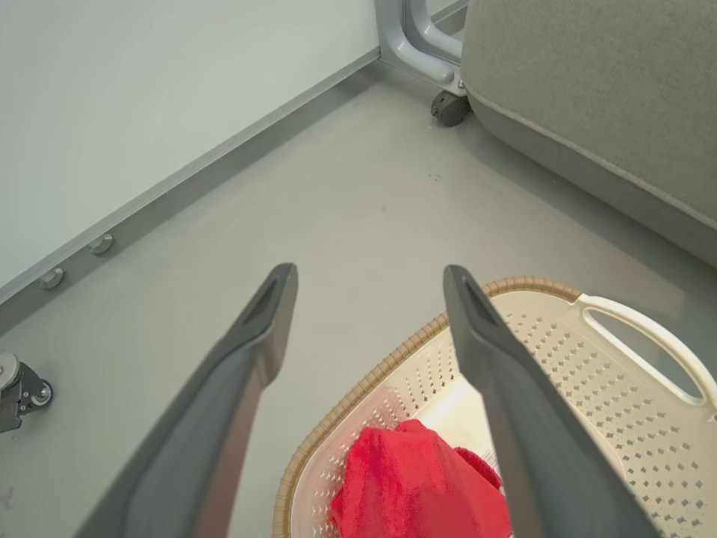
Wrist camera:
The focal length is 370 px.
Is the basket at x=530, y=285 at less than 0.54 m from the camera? yep
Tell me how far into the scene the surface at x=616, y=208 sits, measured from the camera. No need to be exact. around 0.48 m
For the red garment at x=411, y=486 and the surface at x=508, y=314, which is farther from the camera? the surface at x=508, y=314
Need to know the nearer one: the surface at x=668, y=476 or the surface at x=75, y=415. the surface at x=668, y=476
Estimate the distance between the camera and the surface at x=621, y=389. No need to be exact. around 0.28 m
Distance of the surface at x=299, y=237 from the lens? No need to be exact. around 0.52 m
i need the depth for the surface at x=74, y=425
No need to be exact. around 0.43 m
